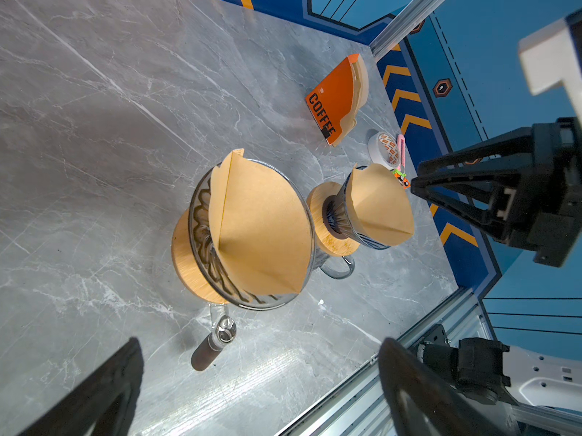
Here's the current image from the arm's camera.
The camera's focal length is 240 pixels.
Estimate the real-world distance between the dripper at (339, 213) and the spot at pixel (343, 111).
28.1 cm.
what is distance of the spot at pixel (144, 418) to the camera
25.7 cm.
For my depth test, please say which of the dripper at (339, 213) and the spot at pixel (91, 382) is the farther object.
The dripper at (339, 213).
